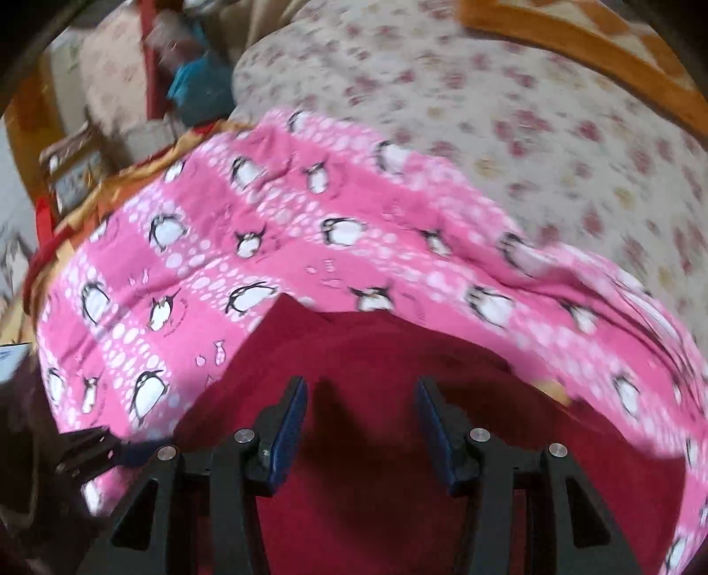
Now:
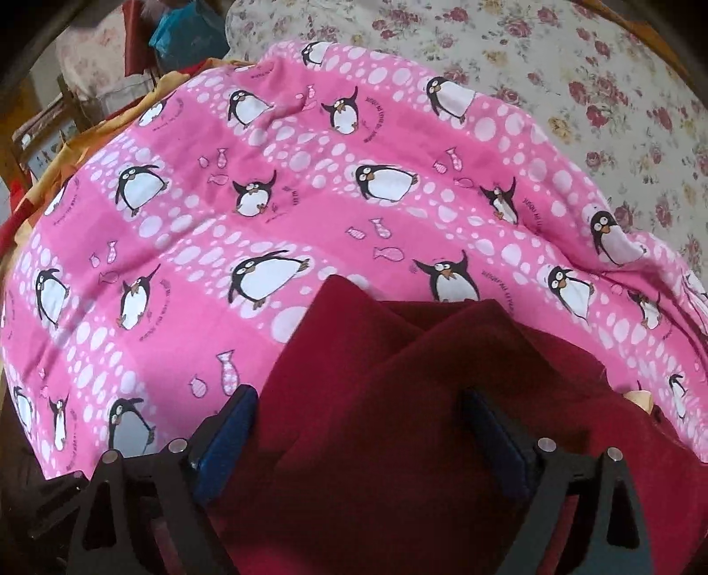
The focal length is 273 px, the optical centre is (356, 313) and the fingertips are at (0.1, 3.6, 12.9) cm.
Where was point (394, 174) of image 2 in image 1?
[349, 224]
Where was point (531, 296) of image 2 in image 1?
[443, 309]
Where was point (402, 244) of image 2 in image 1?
[343, 276]
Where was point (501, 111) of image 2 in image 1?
[429, 164]
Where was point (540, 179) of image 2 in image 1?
[461, 215]
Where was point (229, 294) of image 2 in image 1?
[226, 308]
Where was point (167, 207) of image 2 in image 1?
[187, 247]
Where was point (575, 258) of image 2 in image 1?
[500, 277]
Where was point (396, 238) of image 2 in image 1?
[339, 272]
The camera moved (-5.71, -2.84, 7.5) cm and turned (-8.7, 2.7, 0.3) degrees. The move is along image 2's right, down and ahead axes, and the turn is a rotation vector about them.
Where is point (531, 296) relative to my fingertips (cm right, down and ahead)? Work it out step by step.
In image 1: (443, 309)
Lens distortion: too large to triangulate
Depth ~ 16.8 cm
Right of the camera ~ 12.7 cm
Down from the camera ~ -1.2 cm
Offset = (right, down, depth) - fingertips = (12.7, -1.2, 16.8) - (0.1, 3.6, 12.9) = (12.6, -4.8, 3.9) cm
Between the fingers? no
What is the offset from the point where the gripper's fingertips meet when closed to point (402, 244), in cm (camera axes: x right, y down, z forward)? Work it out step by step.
In image 1: (343, 276)
Lens distortion: small
With the camera's turn undone = (343, 276) rotated by (8.7, -2.7, -0.3) degrees = (329, 232)
Parallax in x = 329 - 402 = -73 px
Pixels from centre = 329 - 356 = -27 px
Depth = (focal length * move right - pixels from centre * move ahead) / parallax = (273 * (-5.71) - (-27) * 7.5) / (-73) = (-1558.83 - (-202.5)) / (-73) = -1356.33 / (-73) = 18.6 cm
Right of the camera ~ 3.3 cm
Down from the camera ~ -4.9 cm
Offset = (right, down, depth) - fingertips = (3.3, -4.9, 18.6) - (0.1, 3.6, 12.9) = (3.2, -8.5, 5.7) cm
Between the fingers? no
